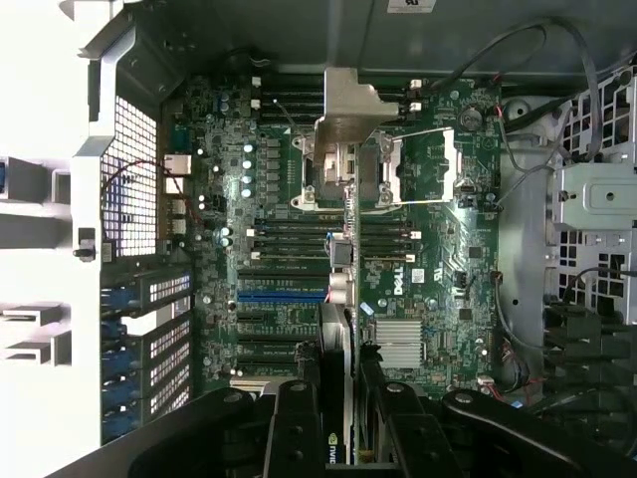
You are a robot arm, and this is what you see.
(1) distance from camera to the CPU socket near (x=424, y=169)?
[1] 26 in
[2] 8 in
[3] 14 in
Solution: 3
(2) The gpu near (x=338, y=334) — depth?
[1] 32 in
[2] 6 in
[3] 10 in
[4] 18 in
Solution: 2
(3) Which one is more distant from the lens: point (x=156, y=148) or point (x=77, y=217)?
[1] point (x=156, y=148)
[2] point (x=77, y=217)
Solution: 1
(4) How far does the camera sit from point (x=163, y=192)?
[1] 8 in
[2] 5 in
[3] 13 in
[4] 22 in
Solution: 3
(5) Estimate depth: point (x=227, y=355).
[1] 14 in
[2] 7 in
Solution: 1
